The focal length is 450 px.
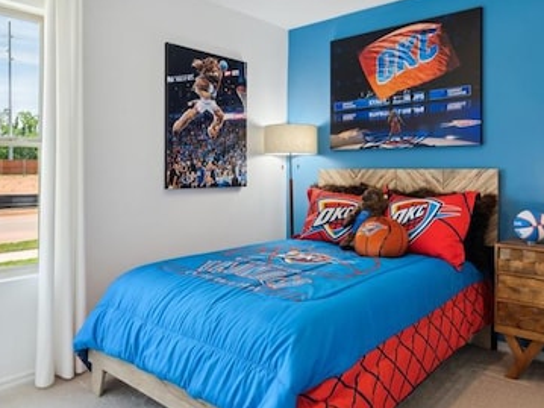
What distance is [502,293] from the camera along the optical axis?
2666mm

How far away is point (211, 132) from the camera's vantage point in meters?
3.66

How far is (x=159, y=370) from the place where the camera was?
6.66ft

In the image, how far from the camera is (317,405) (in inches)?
64.3

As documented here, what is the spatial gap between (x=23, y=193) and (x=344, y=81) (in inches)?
102

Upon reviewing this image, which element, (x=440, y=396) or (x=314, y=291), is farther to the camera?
(x=440, y=396)

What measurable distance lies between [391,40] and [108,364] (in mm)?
3015

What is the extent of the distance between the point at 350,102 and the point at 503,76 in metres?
1.23

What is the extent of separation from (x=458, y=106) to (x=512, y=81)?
1.29 ft

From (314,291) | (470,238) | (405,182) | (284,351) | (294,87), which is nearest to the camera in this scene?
(284,351)

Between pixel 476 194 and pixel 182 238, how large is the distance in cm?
215

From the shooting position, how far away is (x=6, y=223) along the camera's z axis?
2.74 meters

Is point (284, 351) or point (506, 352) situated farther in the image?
point (506, 352)

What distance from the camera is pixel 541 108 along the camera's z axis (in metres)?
2.89

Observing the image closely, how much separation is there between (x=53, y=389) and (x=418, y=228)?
7.67 feet

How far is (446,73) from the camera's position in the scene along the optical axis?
3.27 metres

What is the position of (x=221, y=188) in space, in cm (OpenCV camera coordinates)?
(-41, -14, 381)

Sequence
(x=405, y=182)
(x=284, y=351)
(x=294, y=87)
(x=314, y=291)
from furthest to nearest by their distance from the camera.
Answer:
(x=294, y=87) > (x=405, y=182) > (x=314, y=291) > (x=284, y=351)

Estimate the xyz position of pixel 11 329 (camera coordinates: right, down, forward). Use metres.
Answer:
(-1.47, 0.70, 2.68)

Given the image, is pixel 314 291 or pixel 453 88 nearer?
pixel 314 291

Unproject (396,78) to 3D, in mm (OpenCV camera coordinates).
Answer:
(1000, -1013, 3528)

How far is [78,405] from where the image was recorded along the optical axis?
8.05 ft

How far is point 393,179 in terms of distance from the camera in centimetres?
358
